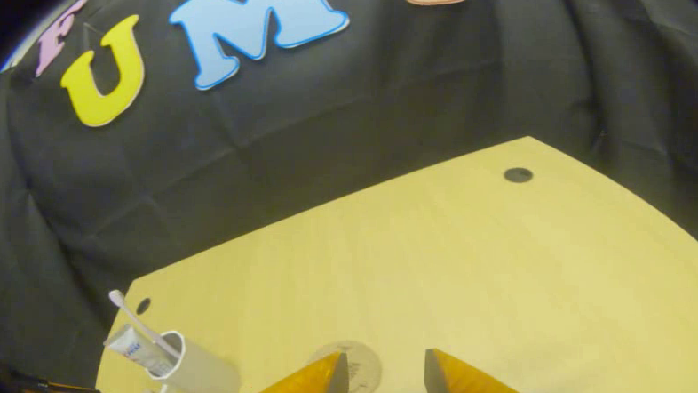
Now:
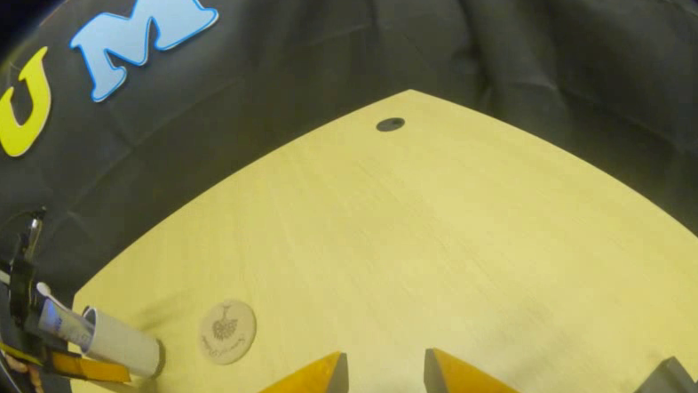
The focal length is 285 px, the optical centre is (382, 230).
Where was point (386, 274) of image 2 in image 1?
[526, 337]
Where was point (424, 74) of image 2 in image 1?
[542, 121]
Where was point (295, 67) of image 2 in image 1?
[426, 94]
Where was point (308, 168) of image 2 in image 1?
[436, 206]
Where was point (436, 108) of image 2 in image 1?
[562, 161]
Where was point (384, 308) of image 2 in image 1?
[521, 372]
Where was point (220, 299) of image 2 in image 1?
[335, 336]
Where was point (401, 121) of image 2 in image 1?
[529, 173]
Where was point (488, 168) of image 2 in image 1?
[618, 237]
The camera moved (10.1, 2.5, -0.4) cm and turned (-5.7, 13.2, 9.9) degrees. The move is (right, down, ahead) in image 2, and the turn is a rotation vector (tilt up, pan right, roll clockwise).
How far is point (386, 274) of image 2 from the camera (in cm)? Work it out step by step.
Same point in image 1: (526, 337)
Lens distortion: too large to triangulate
Estimated depth ≈ 29.7 cm
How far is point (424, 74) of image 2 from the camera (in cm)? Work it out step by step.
Same point in image 1: (542, 121)
Lens distortion: too large to triangulate
Estimated depth ≈ 62.8 cm
